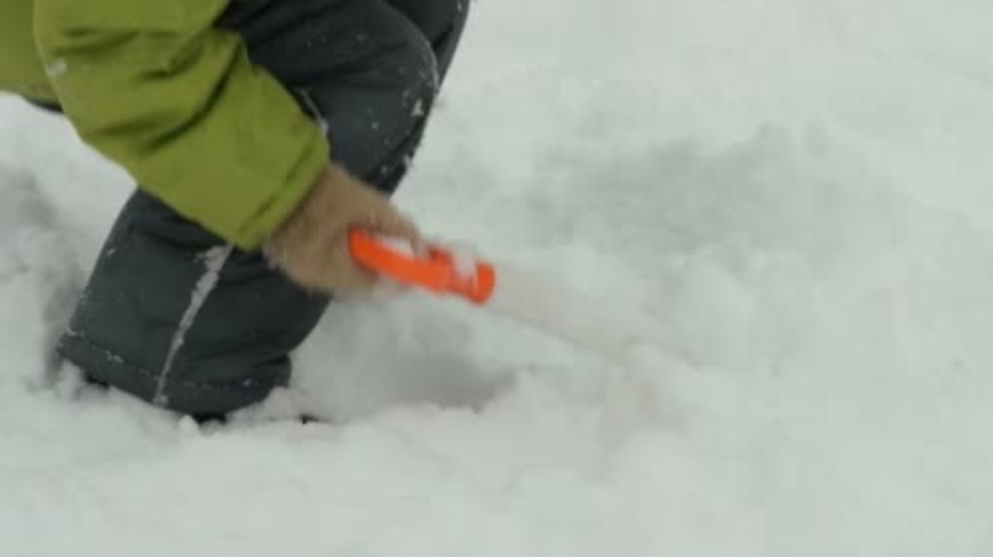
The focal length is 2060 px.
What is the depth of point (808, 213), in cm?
167.3
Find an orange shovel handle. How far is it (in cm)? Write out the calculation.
Pixel: (422, 269)
Edges: (349, 245), (494, 291)
Apparent size = √((494 - 349)² + (291 - 245)²) = 152 px
Physical size ≈ 10.2 cm
Depth = focal length · physical size / apparent size = 2060 · 10.2 / 152 = 138.2 cm
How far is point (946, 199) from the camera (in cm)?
169.9
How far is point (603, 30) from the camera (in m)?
1.94
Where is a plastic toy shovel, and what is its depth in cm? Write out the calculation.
Pixel: (508, 293)
Edges: (349, 241), (651, 341)
Apparent size = √((651 - 349)² + (341 - 241)²) = 318 px
Physical size ≈ 22.7 cm
Depth = focal length · physical size / apparent size = 2060 · 22.7 / 318 = 147.1 cm
